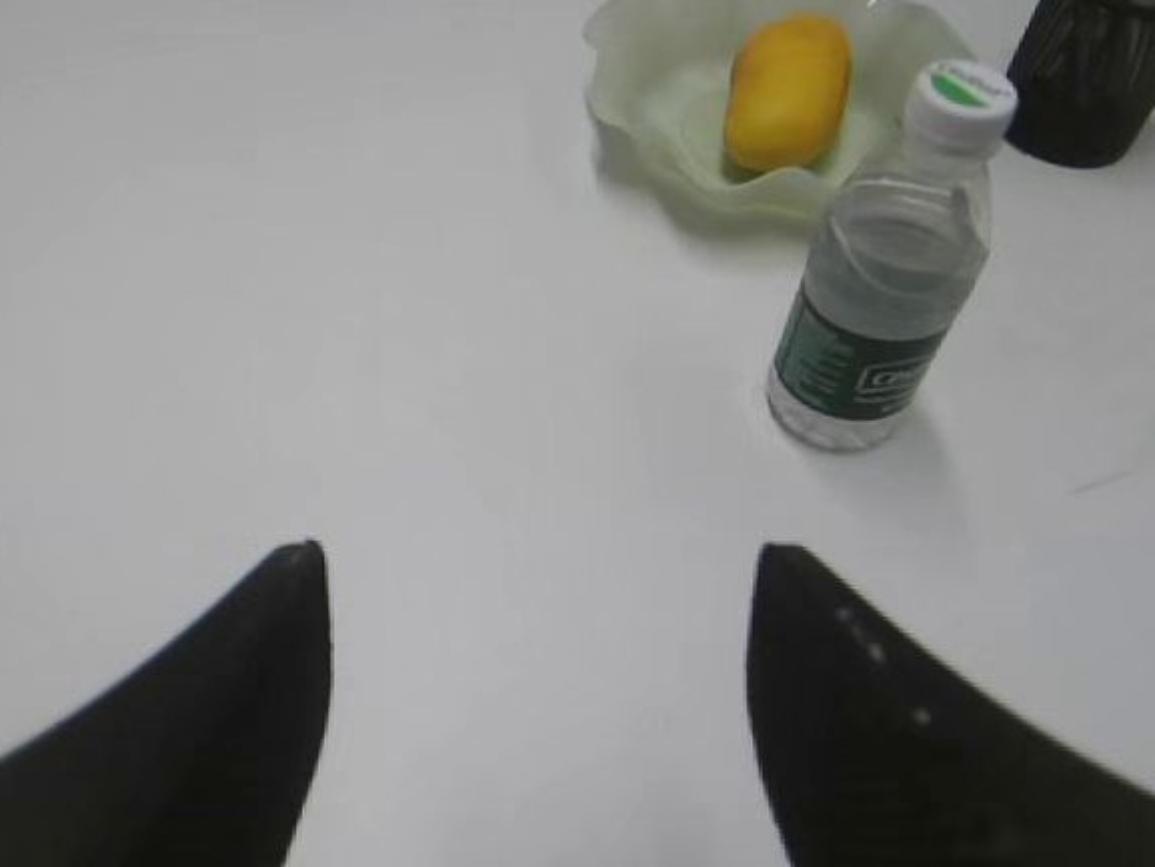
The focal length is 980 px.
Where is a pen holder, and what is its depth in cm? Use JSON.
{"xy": [1081, 71], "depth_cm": 52.0}
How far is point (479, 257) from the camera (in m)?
0.497
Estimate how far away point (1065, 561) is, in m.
0.393
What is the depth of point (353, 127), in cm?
56.4
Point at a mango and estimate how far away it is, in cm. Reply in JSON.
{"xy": [791, 71], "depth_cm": 52.1}
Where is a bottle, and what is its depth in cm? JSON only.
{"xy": [899, 251], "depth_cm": 34.1}
